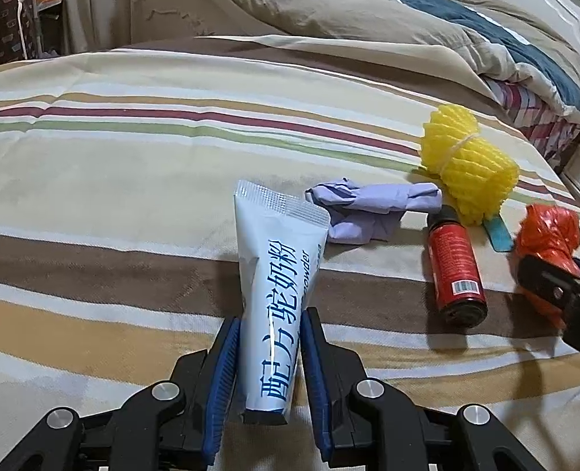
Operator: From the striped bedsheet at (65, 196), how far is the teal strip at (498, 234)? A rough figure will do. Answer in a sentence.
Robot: A straight line from the striped bedsheet at (65, 196) to the teal strip at (498, 234) would be 26 cm long.
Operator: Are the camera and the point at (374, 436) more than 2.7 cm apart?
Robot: Yes.
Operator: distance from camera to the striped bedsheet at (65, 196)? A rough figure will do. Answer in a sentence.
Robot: The z-distance from the camera to the striped bedsheet at (65, 196) is 16 cm.
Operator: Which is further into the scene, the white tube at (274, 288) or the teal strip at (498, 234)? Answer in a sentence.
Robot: Between the white tube at (274, 288) and the teal strip at (498, 234), the more distant from the lens is the teal strip.
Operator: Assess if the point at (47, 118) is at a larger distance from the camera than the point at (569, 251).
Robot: Yes.
